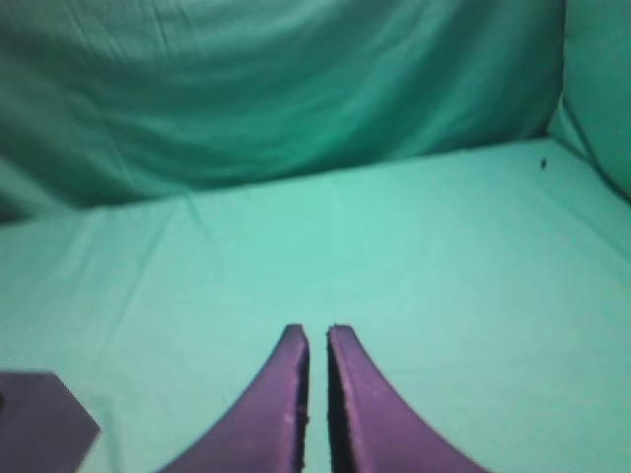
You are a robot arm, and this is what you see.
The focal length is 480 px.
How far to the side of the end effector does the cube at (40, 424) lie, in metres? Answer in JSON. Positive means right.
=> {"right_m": -0.193}
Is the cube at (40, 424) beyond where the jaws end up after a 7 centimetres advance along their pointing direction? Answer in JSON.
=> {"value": true}
